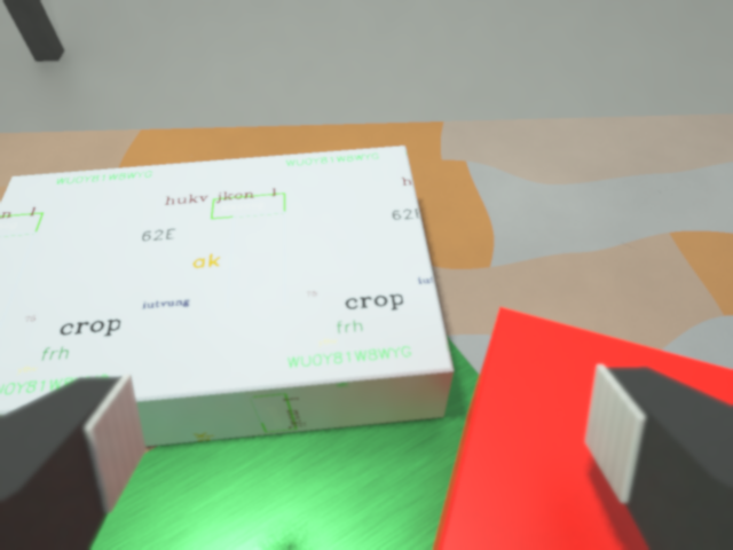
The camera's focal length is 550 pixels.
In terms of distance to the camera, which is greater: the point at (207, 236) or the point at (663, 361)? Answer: The point at (207, 236).
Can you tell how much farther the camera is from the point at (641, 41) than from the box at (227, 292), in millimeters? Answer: 1449 mm.
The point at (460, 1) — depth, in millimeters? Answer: 1799 mm.
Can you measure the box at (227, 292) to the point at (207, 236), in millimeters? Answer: 27 mm.
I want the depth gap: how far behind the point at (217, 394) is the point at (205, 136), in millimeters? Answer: 125 mm.
